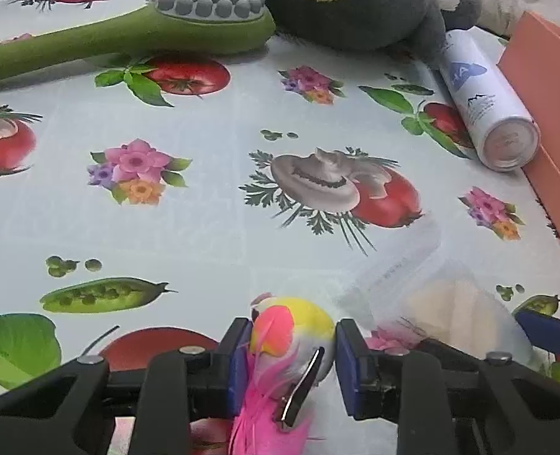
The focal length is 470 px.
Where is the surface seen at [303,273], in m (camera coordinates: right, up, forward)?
(0.012, -0.024, 0.244)

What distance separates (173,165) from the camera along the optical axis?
10.84 inches

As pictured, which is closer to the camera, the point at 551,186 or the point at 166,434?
the point at 166,434

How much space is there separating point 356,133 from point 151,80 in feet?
0.54

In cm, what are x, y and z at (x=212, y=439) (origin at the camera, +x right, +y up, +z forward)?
(-2.5, -7.6, 15.5)

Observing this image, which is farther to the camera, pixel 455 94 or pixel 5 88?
pixel 455 94

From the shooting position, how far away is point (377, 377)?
10.5 centimetres

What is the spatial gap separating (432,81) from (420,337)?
0.34 meters

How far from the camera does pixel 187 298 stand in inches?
8.41

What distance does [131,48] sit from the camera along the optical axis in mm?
339

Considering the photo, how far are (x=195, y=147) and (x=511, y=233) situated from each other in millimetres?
237

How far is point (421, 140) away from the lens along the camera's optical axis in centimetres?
38.1

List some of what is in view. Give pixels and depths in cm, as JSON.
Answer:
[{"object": "small feathered toy bird", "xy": [293, 339], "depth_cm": 14.1}]

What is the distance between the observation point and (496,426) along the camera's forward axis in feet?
0.24

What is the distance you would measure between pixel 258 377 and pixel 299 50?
36.9 cm

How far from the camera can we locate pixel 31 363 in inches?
6.59

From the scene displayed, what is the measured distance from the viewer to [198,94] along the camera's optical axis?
33.7 centimetres

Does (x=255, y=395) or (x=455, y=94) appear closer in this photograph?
(x=255, y=395)
